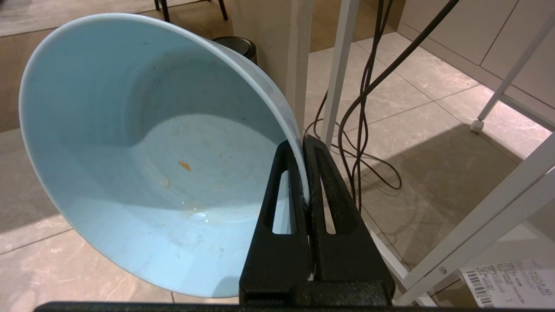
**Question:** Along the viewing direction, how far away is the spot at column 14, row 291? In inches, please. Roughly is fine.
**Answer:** 29

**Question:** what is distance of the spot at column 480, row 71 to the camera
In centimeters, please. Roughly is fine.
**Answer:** 131

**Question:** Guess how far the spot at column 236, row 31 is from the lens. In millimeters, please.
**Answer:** 1164

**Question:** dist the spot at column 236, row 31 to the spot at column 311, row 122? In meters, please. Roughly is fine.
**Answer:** 0.49

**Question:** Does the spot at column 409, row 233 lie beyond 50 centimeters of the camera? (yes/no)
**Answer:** Yes

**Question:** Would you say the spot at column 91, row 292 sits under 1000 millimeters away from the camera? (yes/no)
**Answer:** Yes

